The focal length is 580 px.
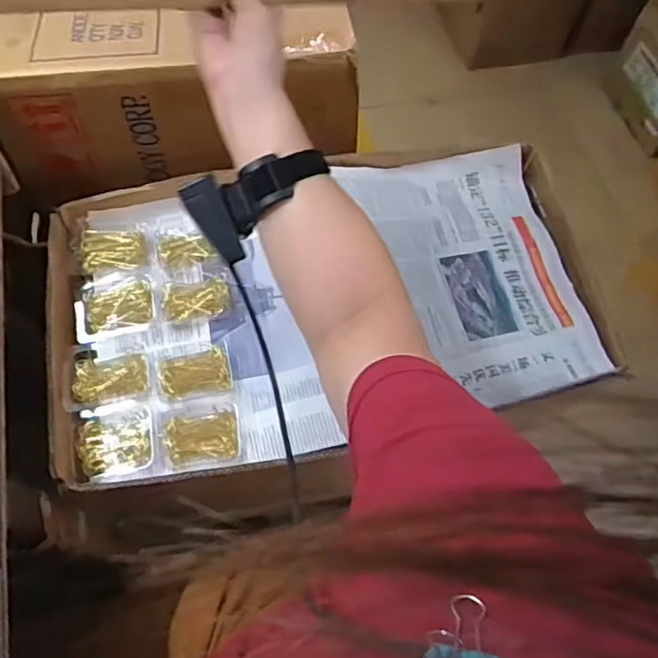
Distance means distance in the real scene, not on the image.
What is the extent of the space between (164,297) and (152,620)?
0.339 meters

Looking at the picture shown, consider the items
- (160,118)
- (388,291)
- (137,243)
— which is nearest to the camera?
(388,291)

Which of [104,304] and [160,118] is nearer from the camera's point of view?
[104,304]

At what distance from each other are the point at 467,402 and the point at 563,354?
0.373 meters

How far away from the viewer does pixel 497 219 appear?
2.422 feet

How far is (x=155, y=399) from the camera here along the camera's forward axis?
60.6cm

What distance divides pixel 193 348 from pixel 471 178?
0.421m

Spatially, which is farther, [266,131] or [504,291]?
[504,291]

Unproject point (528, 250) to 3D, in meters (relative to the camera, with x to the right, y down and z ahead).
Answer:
(0.245, -0.096, 0.717)

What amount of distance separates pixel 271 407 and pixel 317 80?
44.3 centimetres

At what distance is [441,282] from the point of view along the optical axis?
694 millimetres

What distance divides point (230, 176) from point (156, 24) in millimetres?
437

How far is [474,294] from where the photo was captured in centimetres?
69.2

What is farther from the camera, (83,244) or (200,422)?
(83,244)

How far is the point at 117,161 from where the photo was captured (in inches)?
32.60

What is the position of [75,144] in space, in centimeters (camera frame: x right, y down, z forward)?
(-34.7, -25.3, 80.0)

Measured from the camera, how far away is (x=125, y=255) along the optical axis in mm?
674

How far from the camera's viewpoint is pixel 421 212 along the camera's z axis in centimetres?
73.5

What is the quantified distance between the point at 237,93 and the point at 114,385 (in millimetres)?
326

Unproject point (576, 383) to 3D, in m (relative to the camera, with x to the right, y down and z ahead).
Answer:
(0.266, 0.058, 0.627)

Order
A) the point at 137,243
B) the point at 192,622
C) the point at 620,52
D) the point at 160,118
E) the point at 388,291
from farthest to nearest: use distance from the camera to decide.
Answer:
the point at 620,52, the point at 160,118, the point at 137,243, the point at 192,622, the point at 388,291

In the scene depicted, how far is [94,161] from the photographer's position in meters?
0.827

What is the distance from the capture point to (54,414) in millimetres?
582
